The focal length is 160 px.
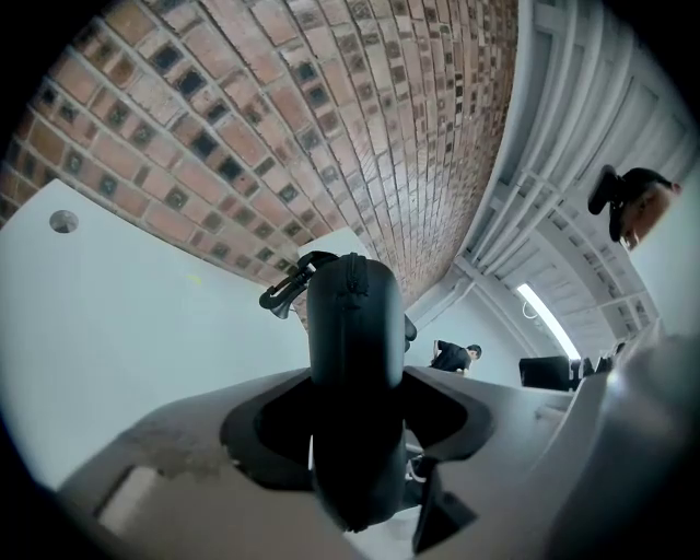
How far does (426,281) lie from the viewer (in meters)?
2.25

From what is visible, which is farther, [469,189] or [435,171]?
[469,189]

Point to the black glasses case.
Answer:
[350, 329]

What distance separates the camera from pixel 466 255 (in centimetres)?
238.8

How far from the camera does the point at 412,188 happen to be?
0.64 metres

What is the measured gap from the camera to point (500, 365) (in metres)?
2.04

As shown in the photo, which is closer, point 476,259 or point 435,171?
point 435,171

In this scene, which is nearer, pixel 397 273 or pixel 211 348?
pixel 211 348

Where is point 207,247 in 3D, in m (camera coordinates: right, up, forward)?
(-0.386, 0.095, 0.338)

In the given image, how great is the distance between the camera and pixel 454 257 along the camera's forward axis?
2.32m

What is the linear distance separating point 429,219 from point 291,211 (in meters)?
0.83

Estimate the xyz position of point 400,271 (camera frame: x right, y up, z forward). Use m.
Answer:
(0.363, 0.101, 1.303)

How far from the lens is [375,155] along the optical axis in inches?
16.89

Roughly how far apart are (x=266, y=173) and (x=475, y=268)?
277.2 centimetres

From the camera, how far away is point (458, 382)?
0.240ft

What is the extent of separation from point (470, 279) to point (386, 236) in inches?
85.93

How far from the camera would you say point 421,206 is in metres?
0.78

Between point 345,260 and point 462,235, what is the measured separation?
2076 mm
